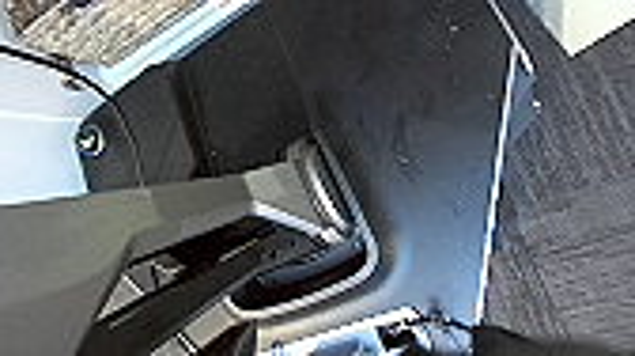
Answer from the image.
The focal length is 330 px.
Less than 340 mm between the lens and the spot at pixel (217,111)? (yes/no)

no

Out of the spot at pixel (391,115) and the spot at pixel (20,270), which one is the farther away?

the spot at pixel (391,115)

If you measured straight from the spot at pixel (633,316) to the spot at pixel (20,270) with a ruler, what would you get?

approx. 851 mm

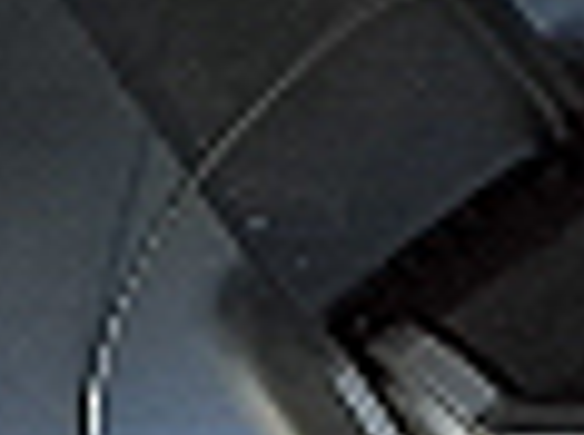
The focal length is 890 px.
Less than 970 mm between the lens and the spot at pixel (252,341)? (yes/no)

yes

Out of the spot at pixel (321,350) and the spot at pixel (123,44), which one is the farther away?

the spot at pixel (123,44)

If you measured straight from the spot at pixel (321,350) to the spot at pixel (460,360) with a ruler, what would you get?

approx. 61 mm

